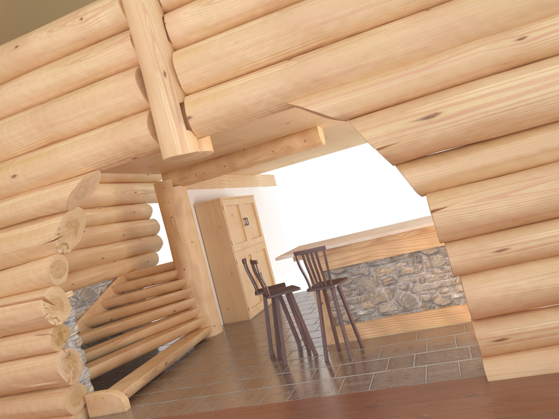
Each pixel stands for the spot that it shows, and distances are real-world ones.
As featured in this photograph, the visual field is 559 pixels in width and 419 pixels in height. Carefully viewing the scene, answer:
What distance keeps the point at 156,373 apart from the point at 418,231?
396cm

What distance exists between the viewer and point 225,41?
4641 mm

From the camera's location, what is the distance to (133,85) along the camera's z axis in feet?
16.3

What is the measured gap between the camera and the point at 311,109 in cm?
446

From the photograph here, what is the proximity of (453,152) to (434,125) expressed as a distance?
0.34m

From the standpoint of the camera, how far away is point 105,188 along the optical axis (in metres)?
8.89

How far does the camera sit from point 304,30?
4430mm

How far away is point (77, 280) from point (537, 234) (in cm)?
666

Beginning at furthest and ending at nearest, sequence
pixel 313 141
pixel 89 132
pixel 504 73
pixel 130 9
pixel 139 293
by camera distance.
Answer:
1. pixel 139 293
2. pixel 313 141
3. pixel 89 132
4. pixel 130 9
5. pixel 504 73

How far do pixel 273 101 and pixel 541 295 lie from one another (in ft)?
9.39

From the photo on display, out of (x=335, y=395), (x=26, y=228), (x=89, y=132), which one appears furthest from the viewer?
(x=26, y=228)

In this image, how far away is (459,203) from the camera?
4068mm

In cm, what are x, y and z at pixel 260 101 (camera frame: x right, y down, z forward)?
(-18, -103, 461)

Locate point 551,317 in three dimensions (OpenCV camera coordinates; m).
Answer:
(2.22, 0.88, 3.94)

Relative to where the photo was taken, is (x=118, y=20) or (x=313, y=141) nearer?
(x=118, y=20)

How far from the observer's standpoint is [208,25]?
189 inches

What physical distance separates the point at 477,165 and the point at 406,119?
2.33 ft

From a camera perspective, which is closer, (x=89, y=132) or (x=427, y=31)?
(x=427, y=31)

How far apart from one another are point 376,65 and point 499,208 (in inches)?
63.5

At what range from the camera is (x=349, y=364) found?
17.4 ft

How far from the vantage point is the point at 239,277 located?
9282mm

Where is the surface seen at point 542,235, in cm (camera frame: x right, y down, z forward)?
(213, 21, 392)

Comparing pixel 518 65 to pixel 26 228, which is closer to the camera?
pixel 518 65
